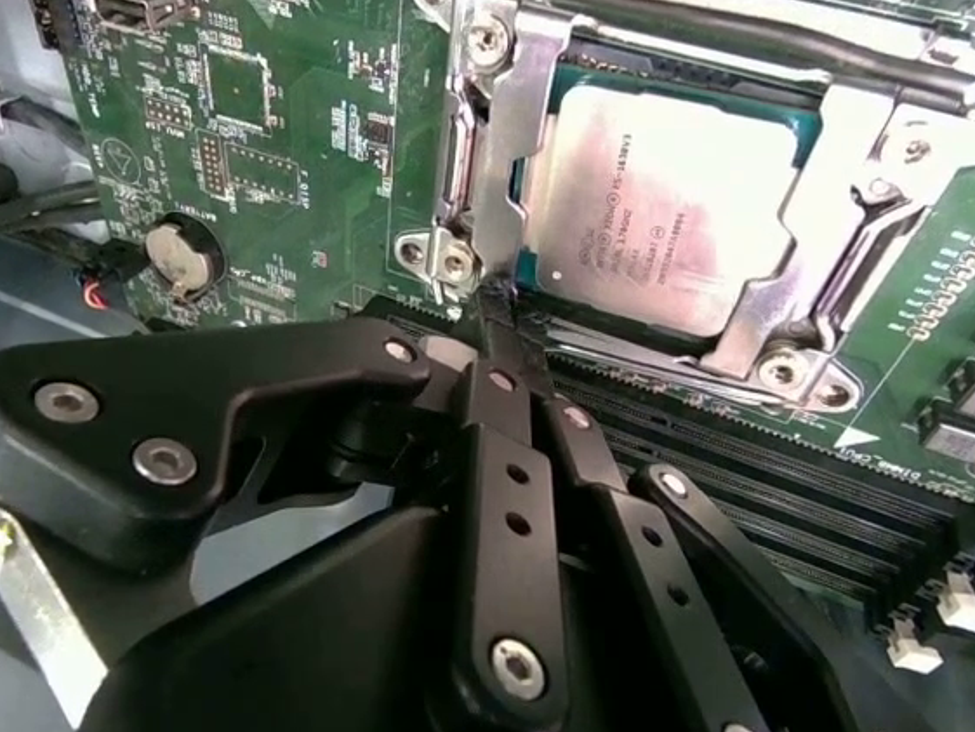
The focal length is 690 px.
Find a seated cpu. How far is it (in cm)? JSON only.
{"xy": [663, 199], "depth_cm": 12.0}
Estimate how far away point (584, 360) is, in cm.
15.9
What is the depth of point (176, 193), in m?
0.178
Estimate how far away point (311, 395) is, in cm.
9.4
